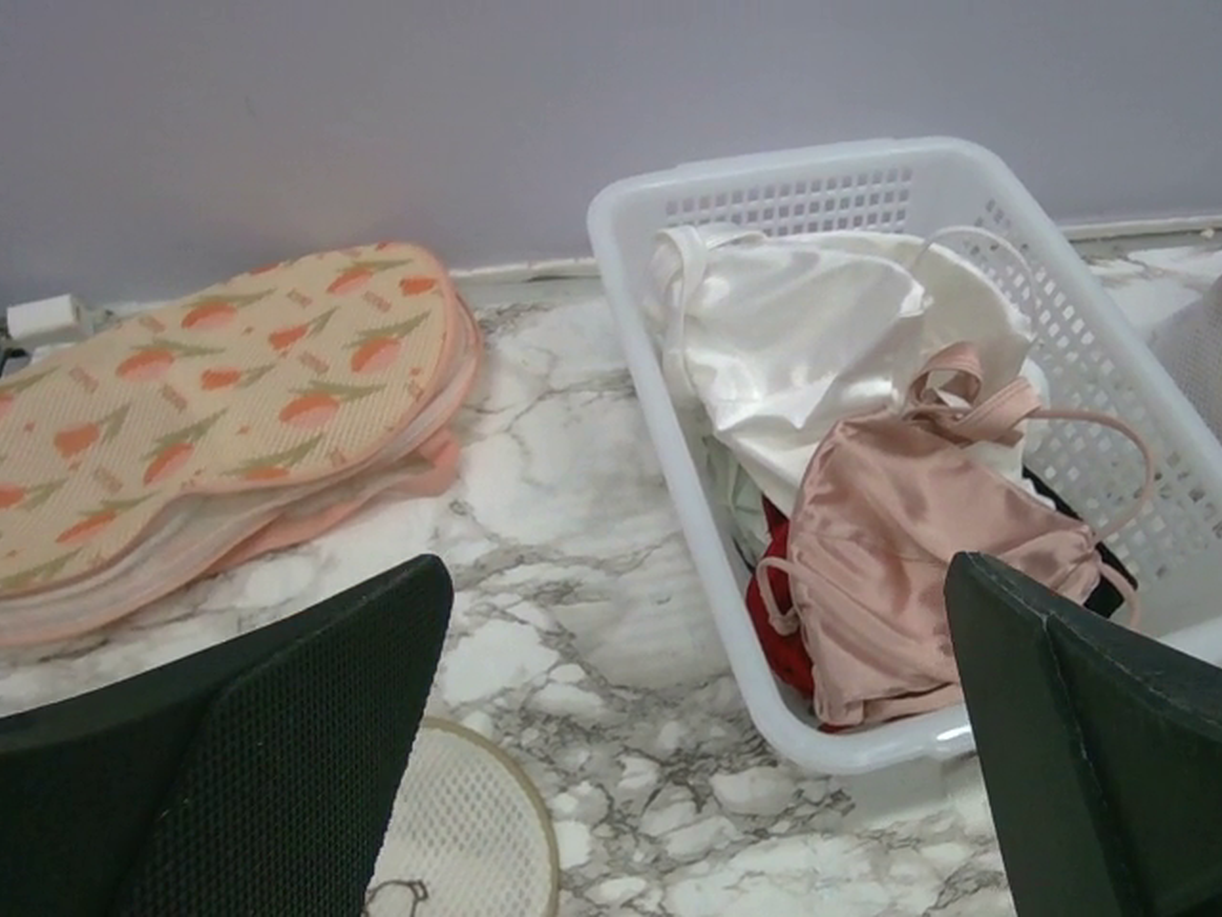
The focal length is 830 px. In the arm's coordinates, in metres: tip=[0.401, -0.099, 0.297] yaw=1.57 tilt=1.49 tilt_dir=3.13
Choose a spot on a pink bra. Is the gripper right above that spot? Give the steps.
Pink bra: pixel (900, 505)
Spot straight below the gripper: (661, 863)
Offset right in the image ~ 0.102 m
Offset up in the image ~ 0.135 m
Image right, in the arm's axes = (cos(yaw), sin(yaw)) = (cos(1.57), sin(1.57)) = (0.001, 1.000)
Image up, in the arm's axes = (-sin(yaw), cos(yaw)) = (-1.000, 0.001)
Move = offset right * image right + offset up * image up = 0.102 * (0.001, 1.000) + 0.135 * (-1.000, 0.001) = (-0.135, 0.102) m
Goal = tip + move = (0.401, -0.099) + (-0.135, 0.102) = (0.266, 0.003) m
Length of the move = sqrt((-0.135)**2 + 0.102**2) = 0.169 m
Lined up (within 0.02 m)? 0.169 >= 0.02, so no
